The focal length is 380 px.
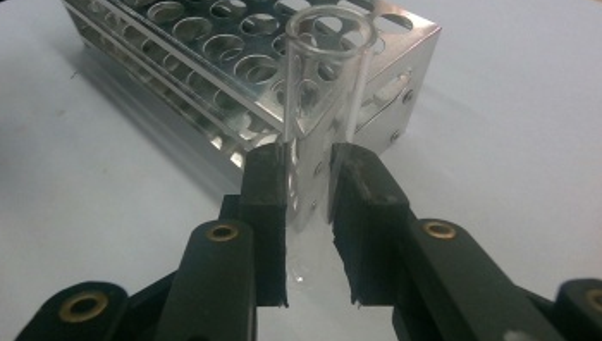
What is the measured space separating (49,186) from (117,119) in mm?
61

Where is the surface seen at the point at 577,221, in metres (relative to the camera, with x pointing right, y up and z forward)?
(0.146, -0.027, 0.204)

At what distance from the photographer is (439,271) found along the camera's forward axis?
0.063 m

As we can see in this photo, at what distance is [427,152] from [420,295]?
17.4 centimetres

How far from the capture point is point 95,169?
220mm

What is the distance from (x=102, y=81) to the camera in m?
0.270

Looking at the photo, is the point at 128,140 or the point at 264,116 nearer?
the point at 264,116

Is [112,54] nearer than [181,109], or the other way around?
[181,109]

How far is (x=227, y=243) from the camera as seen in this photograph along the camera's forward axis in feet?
0.229

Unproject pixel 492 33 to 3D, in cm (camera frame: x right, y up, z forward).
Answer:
(15.3, 10.9, 30.9)

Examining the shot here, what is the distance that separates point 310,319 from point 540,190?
5.89 inches

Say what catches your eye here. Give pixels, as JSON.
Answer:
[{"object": "clear glass test tube", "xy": [322, 83]}]

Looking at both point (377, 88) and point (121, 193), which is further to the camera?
point (121, 193)

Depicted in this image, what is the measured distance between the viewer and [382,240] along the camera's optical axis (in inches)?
3.06

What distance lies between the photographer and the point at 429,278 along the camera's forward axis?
0.064 metres

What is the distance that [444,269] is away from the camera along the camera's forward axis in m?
0.064

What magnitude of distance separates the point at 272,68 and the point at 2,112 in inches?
8.37

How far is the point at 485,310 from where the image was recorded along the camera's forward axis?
2.14 inches
